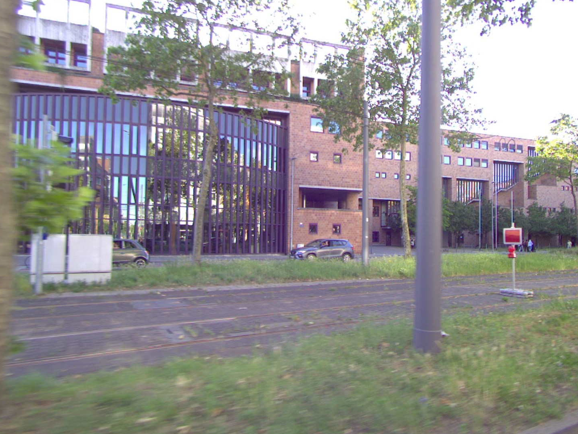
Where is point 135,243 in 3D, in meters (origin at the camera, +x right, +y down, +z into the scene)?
(-7.57, 1.24, 19.99)

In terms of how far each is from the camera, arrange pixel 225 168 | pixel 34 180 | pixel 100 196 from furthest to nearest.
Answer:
pixel 225 168 > pixel 100 196 > pixel 34 180

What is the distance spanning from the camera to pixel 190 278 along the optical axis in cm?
1269

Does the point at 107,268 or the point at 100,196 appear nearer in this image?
the point at 107,268

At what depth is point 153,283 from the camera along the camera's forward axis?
11.9 metres

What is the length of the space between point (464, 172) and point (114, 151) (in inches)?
2434

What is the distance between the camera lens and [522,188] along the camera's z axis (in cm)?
7586

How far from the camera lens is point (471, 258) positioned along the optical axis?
19.0 metres

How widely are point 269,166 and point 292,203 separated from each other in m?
3.96

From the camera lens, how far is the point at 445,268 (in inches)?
661

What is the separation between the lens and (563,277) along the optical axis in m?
15.2

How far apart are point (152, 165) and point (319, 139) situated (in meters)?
15.5

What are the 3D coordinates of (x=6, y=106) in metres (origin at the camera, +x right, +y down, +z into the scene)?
(-1.76, -0.66, 2.59)

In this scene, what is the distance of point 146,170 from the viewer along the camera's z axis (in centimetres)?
3101

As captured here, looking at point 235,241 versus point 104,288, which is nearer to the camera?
point 104,288

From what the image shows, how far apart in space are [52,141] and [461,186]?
81.5 m

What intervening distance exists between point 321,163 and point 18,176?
35853 millimetres

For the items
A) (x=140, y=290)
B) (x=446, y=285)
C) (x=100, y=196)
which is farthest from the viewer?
(x=100, y=196)

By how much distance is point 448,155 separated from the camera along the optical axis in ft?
235

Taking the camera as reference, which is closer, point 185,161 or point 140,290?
point 140,290

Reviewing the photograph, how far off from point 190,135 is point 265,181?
7.87m

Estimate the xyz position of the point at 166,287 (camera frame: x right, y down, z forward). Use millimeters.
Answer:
(-3429, 1907, 11363)

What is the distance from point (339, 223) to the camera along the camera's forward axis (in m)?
38.5
